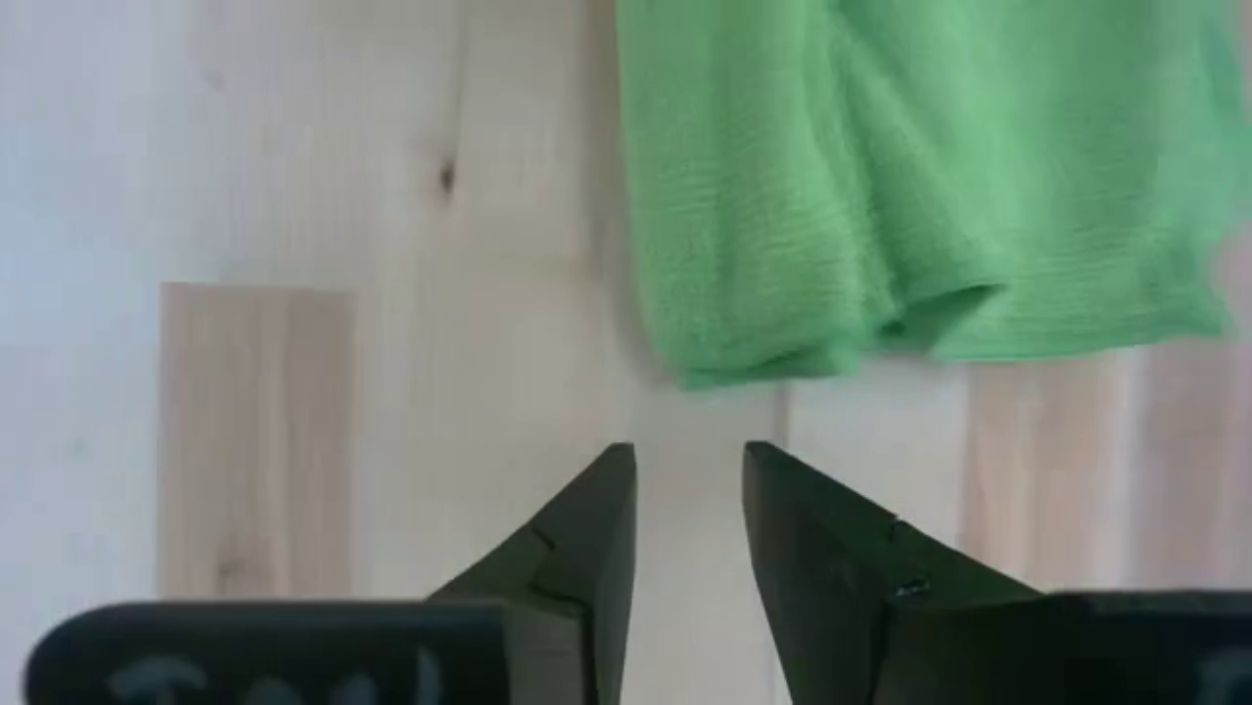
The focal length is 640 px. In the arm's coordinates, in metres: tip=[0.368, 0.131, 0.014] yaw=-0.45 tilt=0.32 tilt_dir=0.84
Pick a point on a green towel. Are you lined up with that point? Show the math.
Green towel: at (936, 175)
Spot straight below the gripper: (663, 430)
Gap right in the picture ~ 0.054 m
Gap up in the picture ~ 0.054 m
Picture right, in the arm's axes = (cos(yaw), sin(yaw)) = (cos(-0.45), sin(-0.45)) = (0.900, -0.435)
Picture up, in the arm's axes = (-sin(yaw), cos(yaw)) = (0.435, 0.900)
Move = gap right * picture right + gap up * picture up = 0.054 * (0.900, -0.435) + 0.054 * (0.435, 0.900) = (0.072, 0.025) m
Target = tip + move = (0.368, 0.131) + (0.072, 0.025) = (0.440, 0.156) m
Distance to move = sqrt(0.072**2 + 0.025**2) = 0.076 m
Lined up (within 0.02 m)? 0.076 >= 0.02, so no
